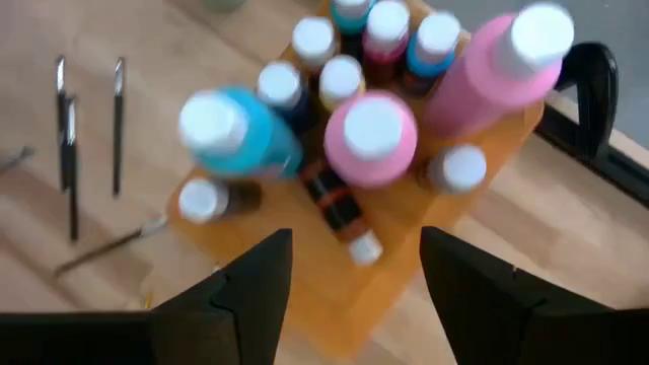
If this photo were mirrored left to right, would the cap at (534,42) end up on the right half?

no

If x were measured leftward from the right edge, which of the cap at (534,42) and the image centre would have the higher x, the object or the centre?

the centre

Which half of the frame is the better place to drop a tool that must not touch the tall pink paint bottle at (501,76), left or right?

left

